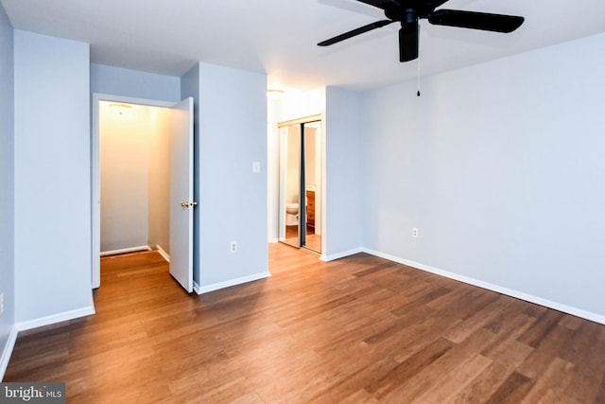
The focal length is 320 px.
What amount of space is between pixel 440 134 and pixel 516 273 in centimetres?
162

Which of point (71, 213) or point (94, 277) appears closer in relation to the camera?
point (71, 213)

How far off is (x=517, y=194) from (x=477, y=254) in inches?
28.7

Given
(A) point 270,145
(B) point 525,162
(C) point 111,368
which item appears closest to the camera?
(C) point 111,368

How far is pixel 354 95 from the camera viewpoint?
442 cm

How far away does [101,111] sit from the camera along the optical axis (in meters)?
4.57

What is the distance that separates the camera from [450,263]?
3656mm

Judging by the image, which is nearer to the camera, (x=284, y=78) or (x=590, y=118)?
(x=590, y=118)

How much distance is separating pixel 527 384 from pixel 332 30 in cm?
263

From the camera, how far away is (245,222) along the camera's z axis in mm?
3527

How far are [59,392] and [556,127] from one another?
13.3ft

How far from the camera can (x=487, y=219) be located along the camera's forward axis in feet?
10.8

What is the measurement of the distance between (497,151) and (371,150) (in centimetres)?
159

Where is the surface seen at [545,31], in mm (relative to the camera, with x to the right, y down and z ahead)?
(1857, -1298, 2477)

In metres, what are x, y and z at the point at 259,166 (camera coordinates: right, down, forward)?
(-0.47, -0.39, 3.58)

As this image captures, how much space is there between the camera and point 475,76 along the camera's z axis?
10.9 ft

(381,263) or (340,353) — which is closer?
(340,353)

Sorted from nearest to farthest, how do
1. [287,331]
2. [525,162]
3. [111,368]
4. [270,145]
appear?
[111,368], [287,331], [525,162], [270,145]

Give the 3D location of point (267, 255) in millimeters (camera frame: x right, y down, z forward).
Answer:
(-406, 617, 3721)

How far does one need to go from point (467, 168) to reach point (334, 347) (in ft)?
7.73

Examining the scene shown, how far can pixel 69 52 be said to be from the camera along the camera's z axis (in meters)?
2.59

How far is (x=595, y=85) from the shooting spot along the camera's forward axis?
2602mm

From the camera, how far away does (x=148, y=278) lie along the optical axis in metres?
3.65
